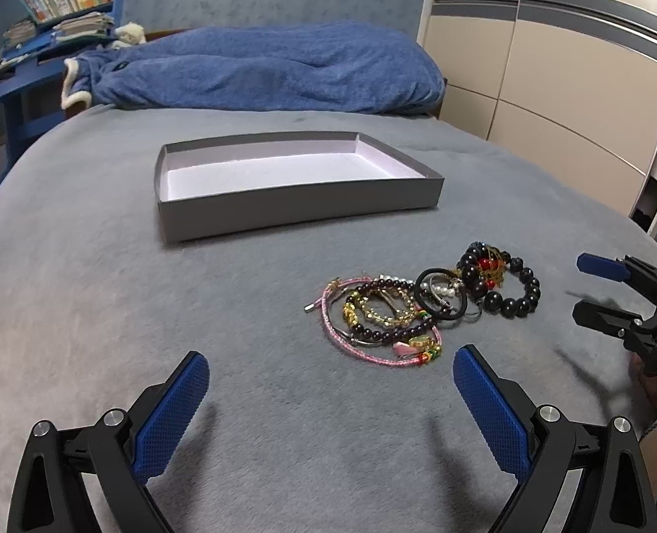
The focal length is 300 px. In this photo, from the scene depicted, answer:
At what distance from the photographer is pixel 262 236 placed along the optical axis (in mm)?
242

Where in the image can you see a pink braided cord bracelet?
(372, 353)

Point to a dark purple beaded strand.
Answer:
(383,309)

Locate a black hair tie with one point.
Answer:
(439, 294)

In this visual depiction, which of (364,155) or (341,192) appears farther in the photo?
(364,155)

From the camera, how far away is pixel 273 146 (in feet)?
1.283

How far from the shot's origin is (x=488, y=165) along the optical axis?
0.589 meters

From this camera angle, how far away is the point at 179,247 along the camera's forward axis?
0.215m

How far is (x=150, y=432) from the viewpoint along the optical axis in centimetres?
6.3

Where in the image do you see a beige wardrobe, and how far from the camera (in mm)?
(552, 66), 874 mm

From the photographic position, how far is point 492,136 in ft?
4.485

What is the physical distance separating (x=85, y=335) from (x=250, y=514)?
0.451 ft

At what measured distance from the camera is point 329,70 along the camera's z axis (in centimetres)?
93.3

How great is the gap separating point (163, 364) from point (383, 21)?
7.265 ft

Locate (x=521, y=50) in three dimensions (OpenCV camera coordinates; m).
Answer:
(0.974, -1.101, 1.001)

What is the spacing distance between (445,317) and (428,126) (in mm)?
905

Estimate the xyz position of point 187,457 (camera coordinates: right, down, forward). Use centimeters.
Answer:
(-6.0, 8.1, 10.0)

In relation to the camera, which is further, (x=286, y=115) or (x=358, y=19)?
(x=358, y=19)

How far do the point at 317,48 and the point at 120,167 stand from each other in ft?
3.101

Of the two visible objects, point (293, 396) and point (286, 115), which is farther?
point (286, 115)

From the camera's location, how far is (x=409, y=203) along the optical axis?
310 mm

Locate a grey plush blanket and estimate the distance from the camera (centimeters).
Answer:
(85, 287), 16.4 centimeters

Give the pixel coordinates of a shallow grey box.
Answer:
(300, 203)
